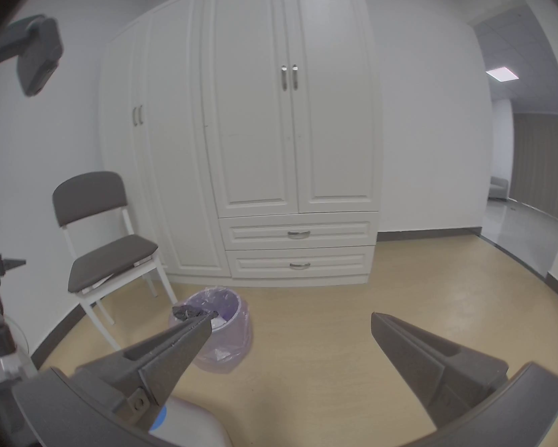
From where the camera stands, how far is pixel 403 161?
112.9 cm

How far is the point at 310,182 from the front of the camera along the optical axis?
0.75 m

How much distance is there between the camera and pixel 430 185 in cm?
114.9

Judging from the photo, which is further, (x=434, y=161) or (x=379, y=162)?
(x=434, y=161)

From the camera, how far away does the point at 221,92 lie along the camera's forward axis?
0.64 meters

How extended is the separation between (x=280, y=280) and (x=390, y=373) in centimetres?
69.7

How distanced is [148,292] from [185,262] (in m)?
0.39

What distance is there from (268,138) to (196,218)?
535 mm

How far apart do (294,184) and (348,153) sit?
27.5 centimetres

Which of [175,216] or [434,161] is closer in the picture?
[175,216]

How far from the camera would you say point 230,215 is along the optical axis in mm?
839

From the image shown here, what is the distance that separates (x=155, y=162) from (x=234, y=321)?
2.778 feet

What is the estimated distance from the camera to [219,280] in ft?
3.31

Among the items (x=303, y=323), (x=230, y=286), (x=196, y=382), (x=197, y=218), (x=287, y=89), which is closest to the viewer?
(x=196, y=382)

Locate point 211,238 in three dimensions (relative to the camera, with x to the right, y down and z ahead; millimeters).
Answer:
(-362, 78, 897)

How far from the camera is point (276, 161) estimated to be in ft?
2.41

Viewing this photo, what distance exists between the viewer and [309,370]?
0.51 m

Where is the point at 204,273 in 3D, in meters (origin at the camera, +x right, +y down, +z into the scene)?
(-0.455, 0.298, 0.992)

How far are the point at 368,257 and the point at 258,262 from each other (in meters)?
0.59

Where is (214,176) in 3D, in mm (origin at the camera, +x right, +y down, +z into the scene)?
(-299, -218, 778)

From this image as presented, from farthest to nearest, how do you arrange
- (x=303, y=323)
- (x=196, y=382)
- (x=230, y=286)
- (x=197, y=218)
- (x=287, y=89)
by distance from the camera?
1. (x=230, y=286)
2. (x=197, y=218)
3. (x=303, y=323)
4. (x=287, y=89)
5. (x=196, y=382)

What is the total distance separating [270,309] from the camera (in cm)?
83.0

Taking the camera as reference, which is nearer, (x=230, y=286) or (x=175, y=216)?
(x=175, y=216)
